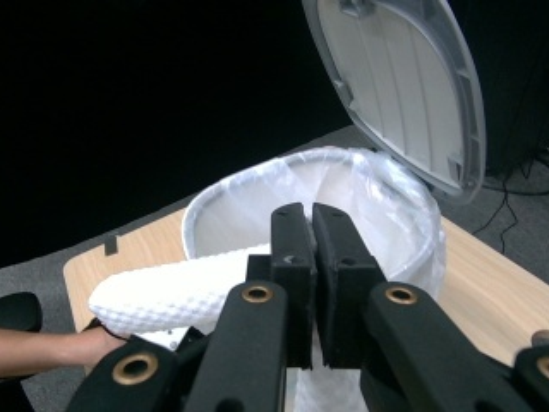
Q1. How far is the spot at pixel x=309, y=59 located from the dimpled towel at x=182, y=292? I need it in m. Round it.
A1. Approximately 1.6m.

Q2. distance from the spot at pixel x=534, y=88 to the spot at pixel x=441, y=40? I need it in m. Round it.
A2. Approximately 1.6m.

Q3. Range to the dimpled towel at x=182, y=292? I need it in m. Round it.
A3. Approximately 0.1m.

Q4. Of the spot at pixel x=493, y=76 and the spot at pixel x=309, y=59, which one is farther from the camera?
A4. The spot at pixel x=309, y=59.

